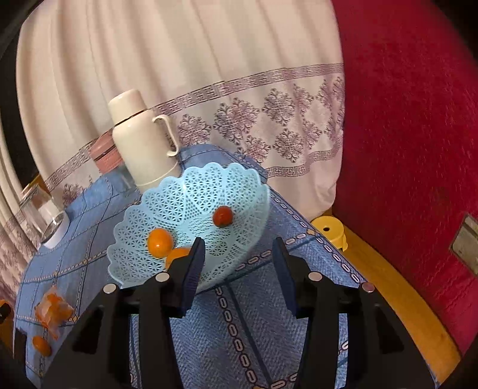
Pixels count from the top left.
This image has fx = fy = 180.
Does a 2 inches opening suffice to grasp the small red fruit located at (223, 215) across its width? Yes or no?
yes
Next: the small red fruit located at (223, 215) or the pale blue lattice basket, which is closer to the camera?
the small red fruit
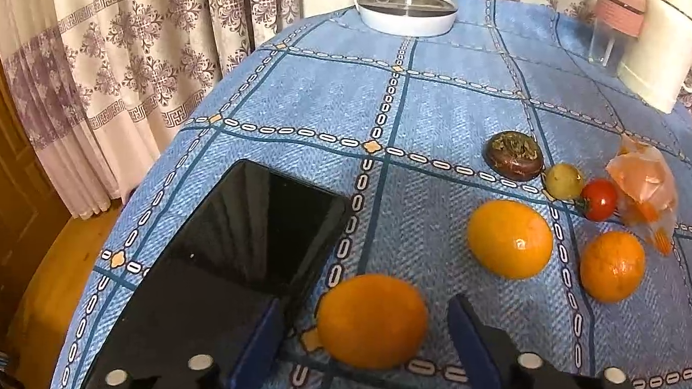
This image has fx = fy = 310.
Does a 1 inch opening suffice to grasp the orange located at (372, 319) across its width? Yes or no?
no
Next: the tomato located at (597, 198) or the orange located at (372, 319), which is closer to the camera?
the orange
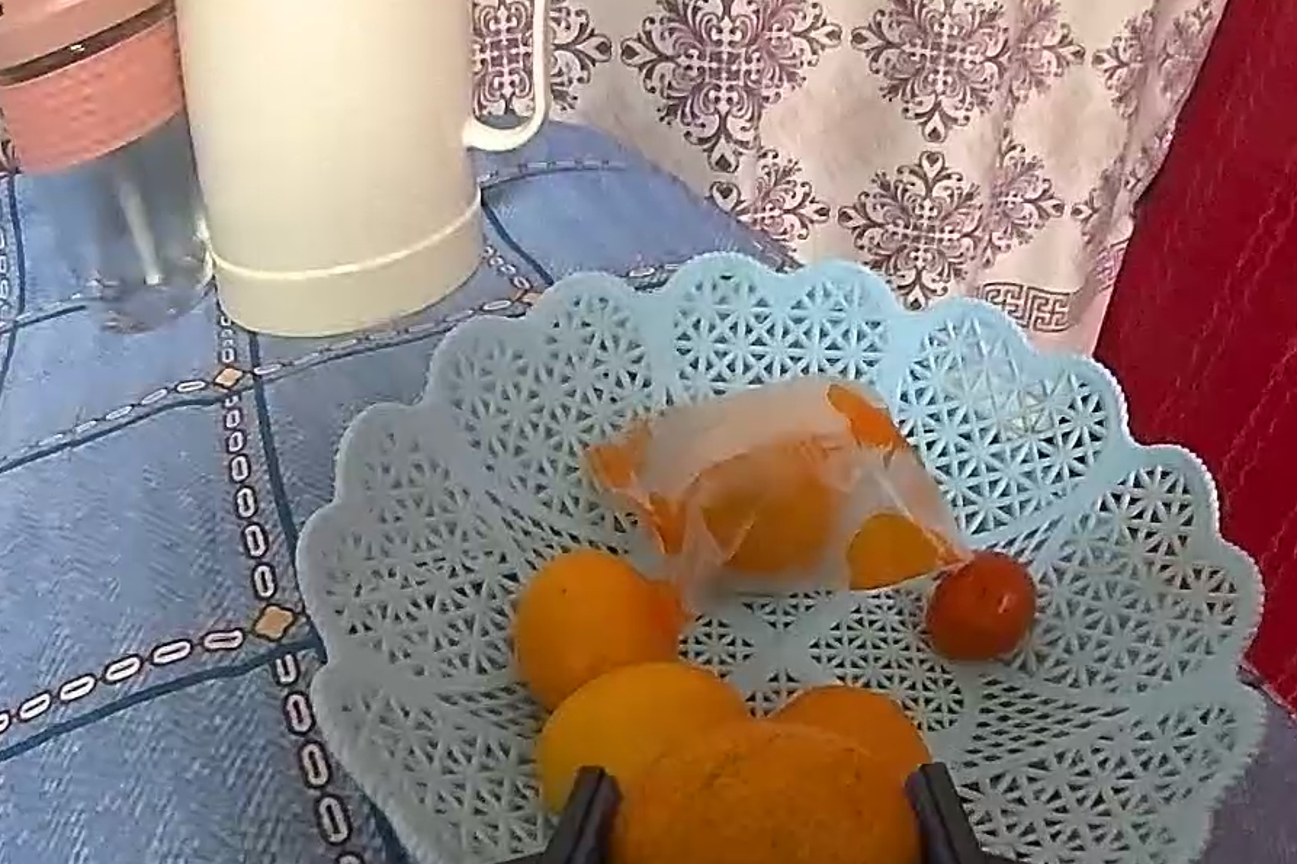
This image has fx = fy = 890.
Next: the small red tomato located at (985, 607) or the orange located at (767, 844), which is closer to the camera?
the orange
